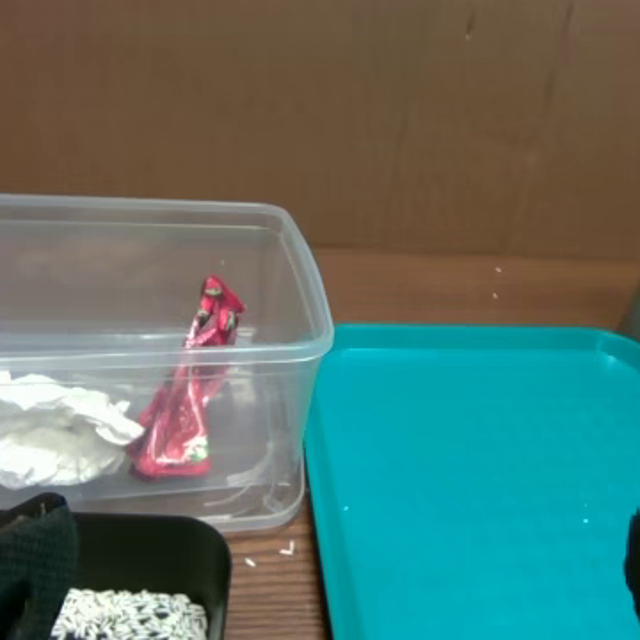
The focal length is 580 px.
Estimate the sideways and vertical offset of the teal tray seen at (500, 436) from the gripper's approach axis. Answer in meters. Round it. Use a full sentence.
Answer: The sideways and vertical offset from the gripper's axis to the teal tray seen at (500, 436) is 0.10 m to the right and 0.16 m down.
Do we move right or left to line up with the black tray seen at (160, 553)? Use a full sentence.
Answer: The black tray seen at (160, 553) is positioned to the gripper's left.
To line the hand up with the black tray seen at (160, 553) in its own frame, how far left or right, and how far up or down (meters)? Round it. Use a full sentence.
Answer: The sideways and vertical offset from the gripper's axis to the black tray seen at (160, 553) is 0.08 m to the left and 0.13 m down.
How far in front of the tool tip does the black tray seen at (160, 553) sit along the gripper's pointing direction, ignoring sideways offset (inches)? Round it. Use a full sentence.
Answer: The forward offset of the black tray seen at (160, 553) from the gripper's fingertips along the gripper's pointing direction is 4 in.
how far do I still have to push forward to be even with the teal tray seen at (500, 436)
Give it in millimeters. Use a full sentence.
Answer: Counting only the direction the gripper points, the teal tray seen at (500, 436) is ahead of the jaw tips by 240 mm.
